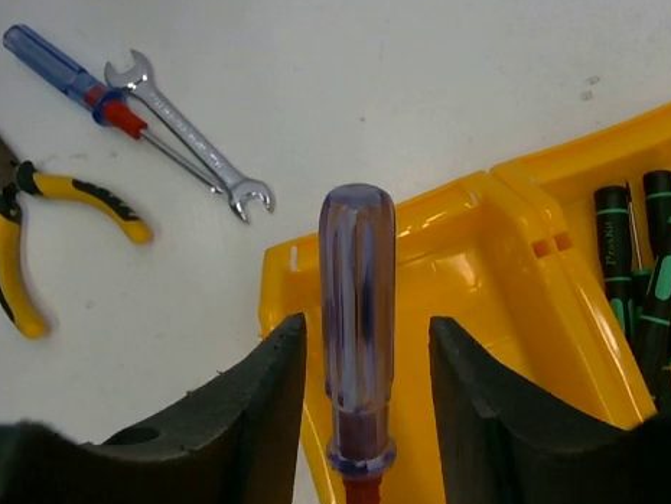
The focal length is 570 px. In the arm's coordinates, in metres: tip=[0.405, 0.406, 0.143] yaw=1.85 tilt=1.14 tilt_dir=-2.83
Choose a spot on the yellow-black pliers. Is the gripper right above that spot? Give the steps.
Yellow-black pliers: at (9, 178)
Going straight down, the gripper lands at: (366, 329)
Offset right in the picture ~ -0.222 m
Offset up in the picture ~ 0.114 m
Picture right, in the arm's axes = (cos(yaw), sin(yaw)) = (cos(1.85), sin(1.85)) = (-0.276, 0.961)
Picture up, in the arm's axes = (-sin(yaw), cos(yaw)) = (-0.961, -0.276)
Move = offset right * picture right + offset up * picture up = -0.222 * (-0.276, 0.961) + 0.114 * (-0.961, -0.276) = (-0.048, -0.245) m
New position = tip + move = (0.405, 0.406) + (-0.048, -0.245) = (0.357, 0.161) m
Distance to move = sqrt((-0.048)**2 + (-0.245)**2) = 0.250 m
Lined up (within 0.02 m)? 0.250 >= 0.02, so no
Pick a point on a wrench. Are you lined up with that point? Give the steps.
Wrench: at (240, 187)
Going straight down, the gripper lands at: (366, 329)
Offset right in the picture ~ -0.083 m
Offset up in the picture ~ 0.105 m
Picture right, in the arm's axes = (cos(yaw), sin(yaw)) = (cos(1.85), sin(1.85)) = (-0.276, 0.961)
Picture up, in the arm's axes = (-sin(yaw), cos(yaw)) = (-0.961, -0.276)
Move = offset right * picture right + offset up * picture up = -0.083 * (-0.276, 0.961) + 0.105 * (-0.961, -0.276) = (-0.078, -0.109) m
New position = tip + move = (0.405, 0.406) + (-0.078, -0.109) = (0.327, 0.297) m
Distance to move = sqrt((-0.078)**2 + (-0.109)**2) = 0.134 m
Lined up (within 0.02 m)? 0.134 >= 0.02, so no
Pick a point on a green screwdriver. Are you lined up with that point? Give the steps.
Green screwdriver: at (650, 345)
Going straight down, the gripper lands at: (366, 329)
Offset right in the picture ~ 0.121 m
Offset up in the picture ~ 0.008 m (as if seen from straight overhead; perspective puts the point's pixel below the landing spot)
Picture right, in the arm's axes = (cos(yaw), sin(yaw)) = (cos(1.85), sin(1.85)) = (-0.276, 0.961)
Picture up, in the arm's axes = (-sin(yaw), cos(yaw)) = (-0.961, -0.276)
Move = offset right * picture right + offset up * picture up = 0.121 * (-0.276, 0.961) + 0.008 * (-0.961, -0.276) = (-0.041, 0.114) m
New position = tip + move = (0.405, 0.406) + (-0.041, 0.114) = (0.364, 0.520) m
Distance to move = sqrt((-0.041)**2 + 0.114**2) = 0.121 m
Lined up (within 0.02 m)? 0.121 >= 0.02, so no
